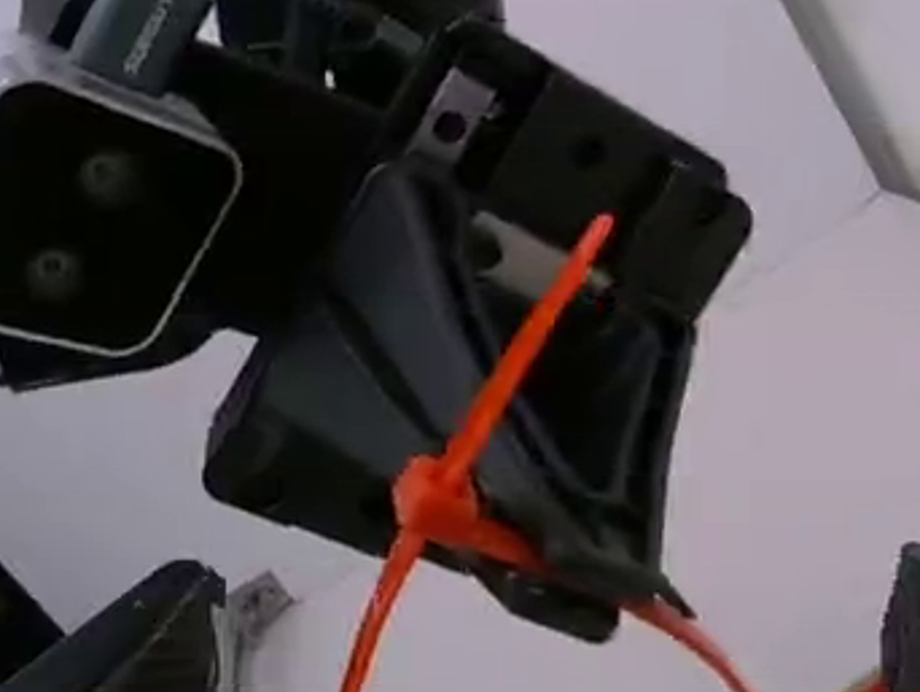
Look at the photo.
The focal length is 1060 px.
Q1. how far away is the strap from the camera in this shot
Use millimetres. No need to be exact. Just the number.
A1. 125

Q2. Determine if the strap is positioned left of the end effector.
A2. Yes.

